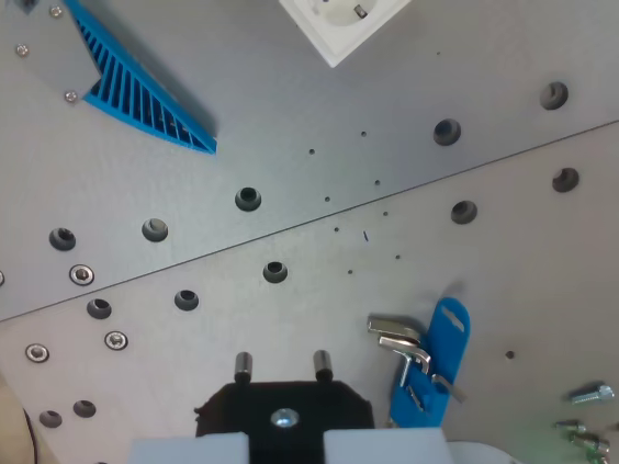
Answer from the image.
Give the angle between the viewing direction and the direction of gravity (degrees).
23

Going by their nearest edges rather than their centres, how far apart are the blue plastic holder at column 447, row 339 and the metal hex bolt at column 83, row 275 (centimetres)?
24.5

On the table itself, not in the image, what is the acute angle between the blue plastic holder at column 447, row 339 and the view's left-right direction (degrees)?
76

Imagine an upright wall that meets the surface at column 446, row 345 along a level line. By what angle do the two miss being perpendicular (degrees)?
76

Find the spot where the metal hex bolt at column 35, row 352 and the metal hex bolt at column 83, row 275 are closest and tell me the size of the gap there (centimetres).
6.4

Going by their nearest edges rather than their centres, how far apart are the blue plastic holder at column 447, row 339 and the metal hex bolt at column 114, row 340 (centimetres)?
21.1

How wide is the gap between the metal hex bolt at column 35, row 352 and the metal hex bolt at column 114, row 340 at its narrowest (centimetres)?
4.4

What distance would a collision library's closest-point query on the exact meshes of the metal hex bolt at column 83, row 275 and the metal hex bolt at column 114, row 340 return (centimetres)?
4.4

